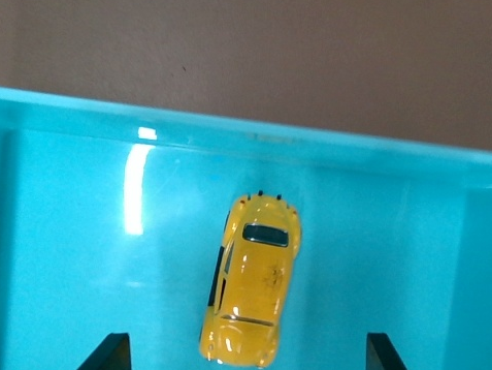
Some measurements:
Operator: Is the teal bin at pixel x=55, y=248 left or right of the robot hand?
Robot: left
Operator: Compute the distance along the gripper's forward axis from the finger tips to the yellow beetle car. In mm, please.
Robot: 49
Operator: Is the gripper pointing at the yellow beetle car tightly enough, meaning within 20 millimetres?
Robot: Yes.
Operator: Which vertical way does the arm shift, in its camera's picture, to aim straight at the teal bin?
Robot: up
